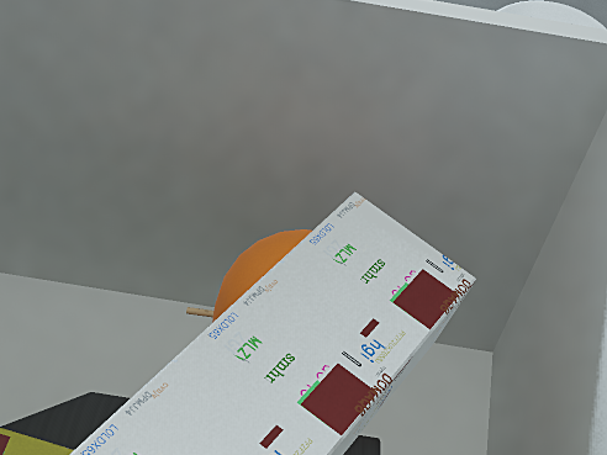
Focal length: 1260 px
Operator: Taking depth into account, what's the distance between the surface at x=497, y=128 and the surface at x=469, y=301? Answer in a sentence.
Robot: distance from the surface at x=497, y=128 to the surface at x=469, y=301 is roughly 123 mm
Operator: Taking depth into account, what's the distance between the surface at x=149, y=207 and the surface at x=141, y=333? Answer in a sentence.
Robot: distance from the surface at x=149, y=207 to the surface at x=141, y=333 is roughly 78 mm
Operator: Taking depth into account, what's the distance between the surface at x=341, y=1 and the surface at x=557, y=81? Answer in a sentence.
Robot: distance from the surface at x=341, y=1 to the surface at x=557, y=81 is roughly 81 mm
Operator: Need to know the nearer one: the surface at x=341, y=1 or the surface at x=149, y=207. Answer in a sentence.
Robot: Of the surface at x=341, y=1 and the surface at x=149, y=207, the lower depth value goes to the surface at x=341, y=1.
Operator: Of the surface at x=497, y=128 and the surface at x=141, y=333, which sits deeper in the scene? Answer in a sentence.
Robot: Of the two, the surface at x=497, y=128 and the surface at x=141, y=333, the farther is the surface at x=141, y=333.
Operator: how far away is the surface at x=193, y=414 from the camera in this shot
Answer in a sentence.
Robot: The camera depth at the surface at x=193, y=414 is 324 mm.
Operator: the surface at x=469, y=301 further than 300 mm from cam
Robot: yep
